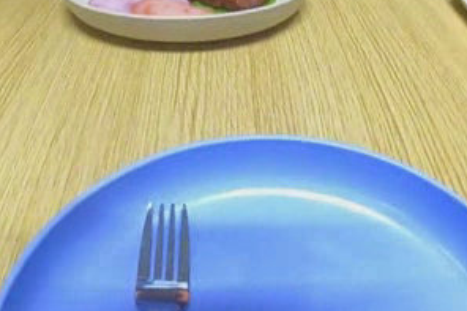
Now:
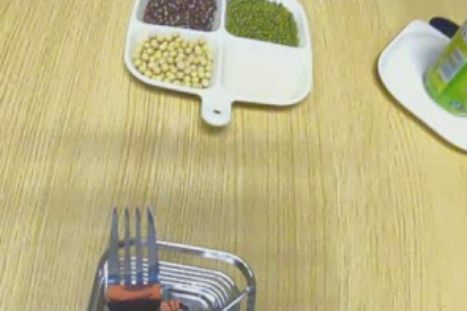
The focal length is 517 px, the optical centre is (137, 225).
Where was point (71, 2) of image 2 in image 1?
[395, 1]
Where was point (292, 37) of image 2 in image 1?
out of view
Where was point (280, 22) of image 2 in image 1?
out of view
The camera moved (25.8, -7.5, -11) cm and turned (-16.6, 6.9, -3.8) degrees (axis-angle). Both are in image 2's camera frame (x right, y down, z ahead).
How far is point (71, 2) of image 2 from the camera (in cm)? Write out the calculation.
In image 1: (395, 1)
Lens distortion: too large to triangulate
Estimated depth ≈ 42.4 cm
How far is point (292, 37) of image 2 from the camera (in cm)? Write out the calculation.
In image 1: out of view, so can't triangulate
Estimated depth ≈ 38.9 cm
